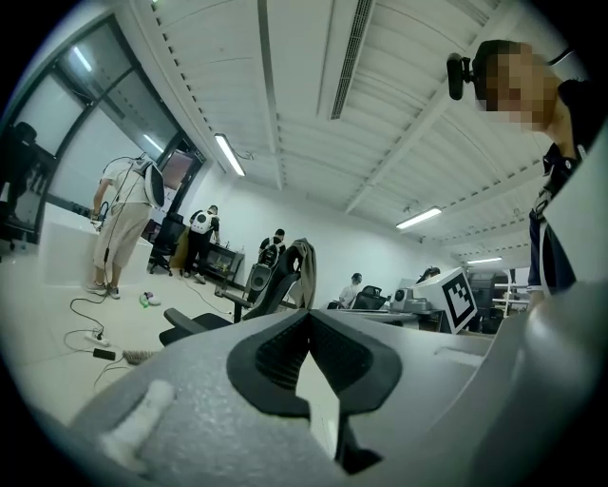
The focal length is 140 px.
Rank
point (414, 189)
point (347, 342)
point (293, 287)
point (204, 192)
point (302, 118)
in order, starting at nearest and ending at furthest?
point (347, 342) < point (293, 287) < point (302, 118) < point (414, 189) < point (204, 192)

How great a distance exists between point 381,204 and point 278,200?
8.006ft

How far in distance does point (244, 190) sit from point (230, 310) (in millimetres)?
2832

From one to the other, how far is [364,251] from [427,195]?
74.37 inches

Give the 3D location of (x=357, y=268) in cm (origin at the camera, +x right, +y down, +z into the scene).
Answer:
(125.0, 68.6, 333.4)

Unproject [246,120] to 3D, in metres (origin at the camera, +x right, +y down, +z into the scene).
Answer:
(-0.964, -1.947, 1.823)

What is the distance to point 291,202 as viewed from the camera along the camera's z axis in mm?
3506

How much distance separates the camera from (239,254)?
2988 mm

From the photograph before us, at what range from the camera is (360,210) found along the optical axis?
11.751 ft

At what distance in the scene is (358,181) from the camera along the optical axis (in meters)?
2.567

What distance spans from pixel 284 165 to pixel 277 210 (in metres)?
1.093

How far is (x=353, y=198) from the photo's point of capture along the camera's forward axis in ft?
9.995

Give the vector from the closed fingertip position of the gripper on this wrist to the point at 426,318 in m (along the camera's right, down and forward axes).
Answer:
(0.153, 0.051, 0.036)

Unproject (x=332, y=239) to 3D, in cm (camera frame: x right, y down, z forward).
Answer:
(65.0, -3.0, 343.0)

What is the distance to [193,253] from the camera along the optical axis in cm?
253.2

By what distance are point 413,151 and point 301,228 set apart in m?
2.647

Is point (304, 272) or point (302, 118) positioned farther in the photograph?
point (302, 118)

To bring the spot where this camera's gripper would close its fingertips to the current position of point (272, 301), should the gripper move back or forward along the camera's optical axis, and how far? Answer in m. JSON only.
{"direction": "forward", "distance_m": 0.385}

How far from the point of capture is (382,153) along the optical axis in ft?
5.758

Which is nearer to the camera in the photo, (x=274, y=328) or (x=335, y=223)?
(x=274, y=328)

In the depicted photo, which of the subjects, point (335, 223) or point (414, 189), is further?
point (335, 223)

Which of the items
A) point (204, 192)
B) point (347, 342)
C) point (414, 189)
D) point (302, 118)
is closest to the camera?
point (347, 342)

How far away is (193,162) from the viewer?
256.4 centimetres

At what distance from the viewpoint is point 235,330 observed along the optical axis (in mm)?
72

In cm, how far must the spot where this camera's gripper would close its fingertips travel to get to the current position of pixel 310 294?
58.3

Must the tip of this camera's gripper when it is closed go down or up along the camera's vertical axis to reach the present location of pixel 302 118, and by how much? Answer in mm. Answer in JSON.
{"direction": "up", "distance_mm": 1730}

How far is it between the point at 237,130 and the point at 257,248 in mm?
2468
